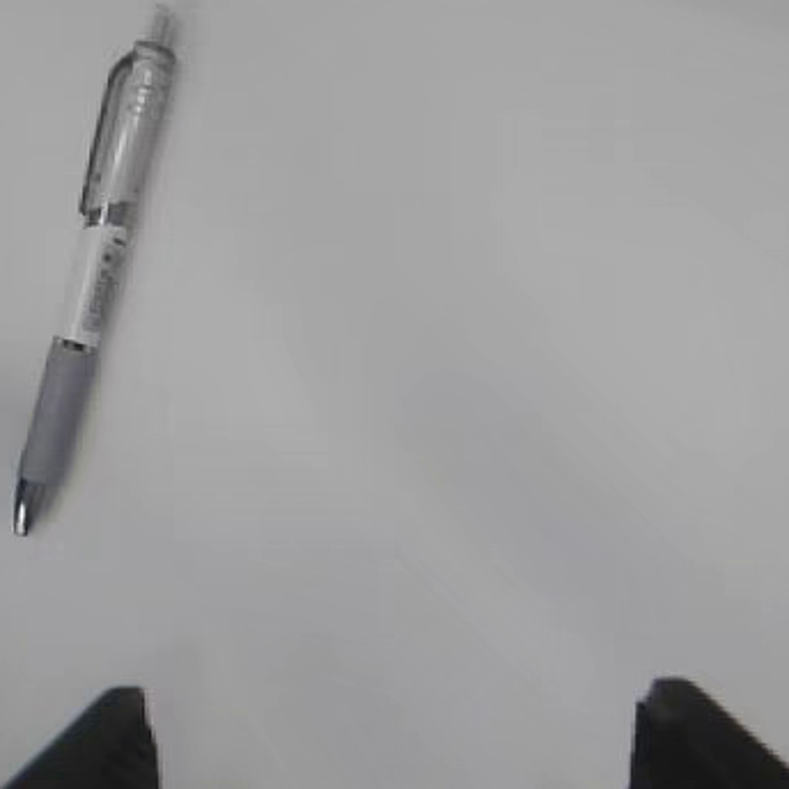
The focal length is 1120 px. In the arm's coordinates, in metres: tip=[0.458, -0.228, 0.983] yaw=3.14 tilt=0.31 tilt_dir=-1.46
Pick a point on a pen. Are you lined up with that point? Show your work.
Pen: at (136, 88)
Spot straight below the gripper: (400, 485)
Gap right in the image ≈ -0.072 m
Gap up in the image ≈ 0.109 m
Image right, in the arm's axes = (cos(yaw), sin(yaw)) = (cos(3.14), sin(3.14)) = (-1.000, 0.002)
Image up, in the arm's axes = (-sin(yaw), cos(yaw)) = (-0.002, -1.000)
Move = gap right · image right + gap up · image up = -0.072 · (-1.000, 0.002) + 0.109 · (-0.002, -1.000) = (0.072, -0.109) m
New position = tip + move = (0.458, -0.228) + (0.072, -0.109) = (0.530, -0.337) m
Length of the move = √(0.072² + (-0.109)²) = 0.131 m
Lined up (within 0.02 m)? 0.131 ≥ 0.02, so no
